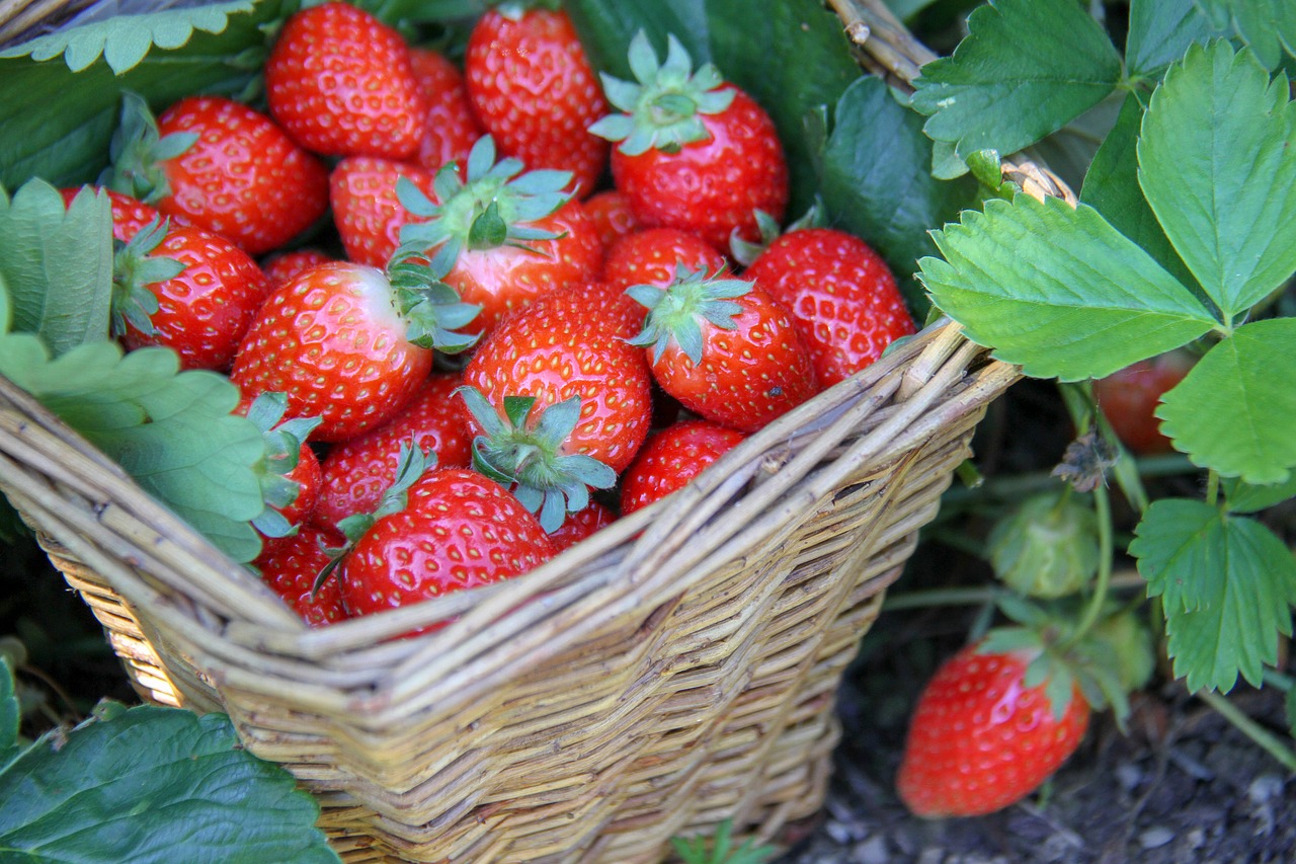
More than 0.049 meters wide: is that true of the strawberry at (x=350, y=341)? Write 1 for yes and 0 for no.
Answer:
0
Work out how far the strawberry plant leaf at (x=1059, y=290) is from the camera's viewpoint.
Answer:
Roughly 0.250 meters from the viewpoint.
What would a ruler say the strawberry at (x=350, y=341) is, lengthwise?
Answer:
My estimate is 0.039 meters.
